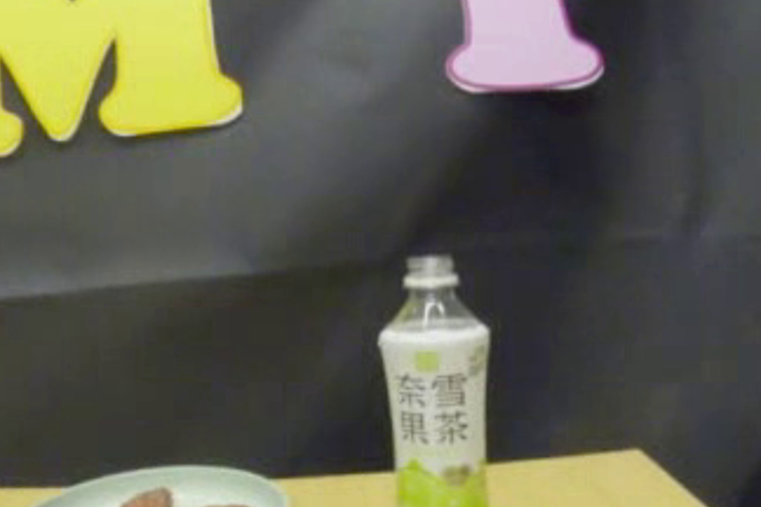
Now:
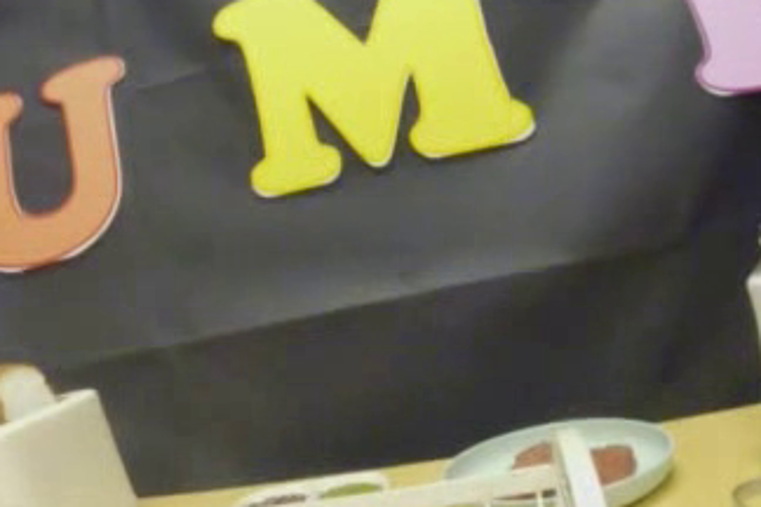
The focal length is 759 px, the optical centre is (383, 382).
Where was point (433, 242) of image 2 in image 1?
[106, 234]
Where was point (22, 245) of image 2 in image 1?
out of view
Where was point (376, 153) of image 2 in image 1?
[61, 126]
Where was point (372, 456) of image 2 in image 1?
[3, 470]
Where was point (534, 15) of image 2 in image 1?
out of view
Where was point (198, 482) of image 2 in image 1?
out of view
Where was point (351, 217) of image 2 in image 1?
[25, 196]
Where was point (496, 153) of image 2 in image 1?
[193, 137]
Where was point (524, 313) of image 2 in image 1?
[180, 327]
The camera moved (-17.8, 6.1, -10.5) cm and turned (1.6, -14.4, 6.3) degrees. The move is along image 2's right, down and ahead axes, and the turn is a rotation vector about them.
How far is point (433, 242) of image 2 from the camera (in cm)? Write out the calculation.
Same point in image 1: (106, 234)
Lens distortion: too large to triangulate
Estimated depth ≈ 85.7 cm
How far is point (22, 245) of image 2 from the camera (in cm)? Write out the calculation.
Same point in image 1: out of view, so can't triangulate
Estimated depth ≈ 92.3 cm
